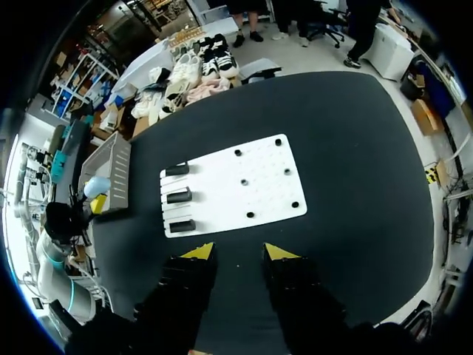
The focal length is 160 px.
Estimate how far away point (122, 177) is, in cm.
36.9
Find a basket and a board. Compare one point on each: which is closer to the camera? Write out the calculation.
Basket: at (114, 174), depth ≈ 33.8 cm
Board: at (233, 186), depth ≈ 29.4 cm
Compare the depths: 29.4 < 33.8
Closer to the camera: board
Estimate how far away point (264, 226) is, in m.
0.274
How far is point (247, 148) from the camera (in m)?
0.301
